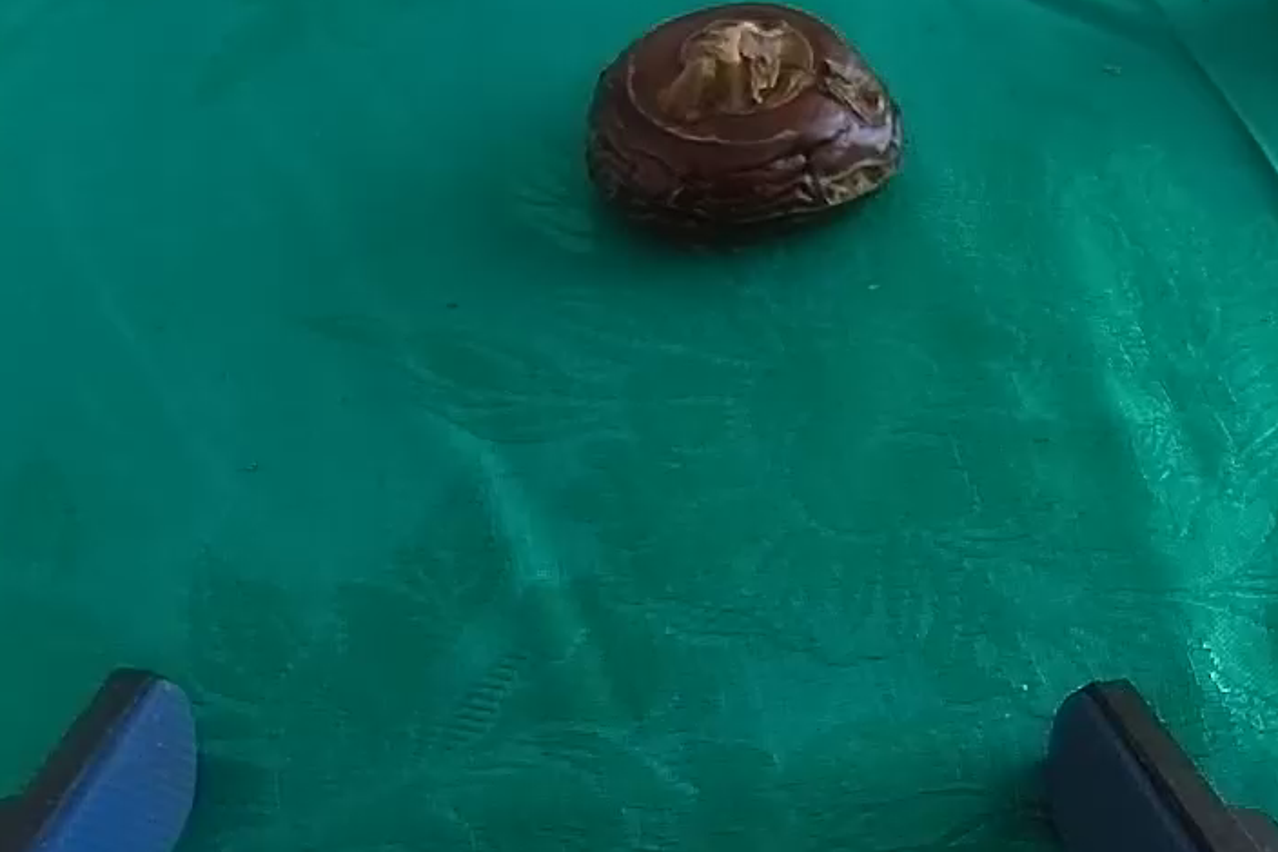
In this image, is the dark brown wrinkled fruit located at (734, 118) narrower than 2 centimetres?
No.
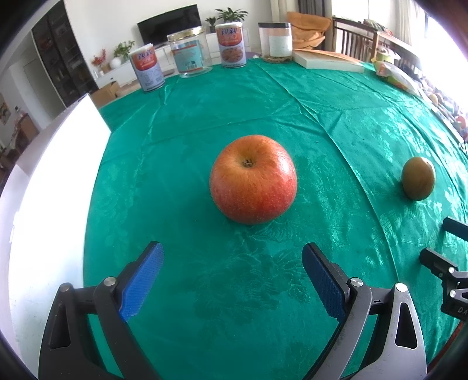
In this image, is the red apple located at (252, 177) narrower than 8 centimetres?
Yes.
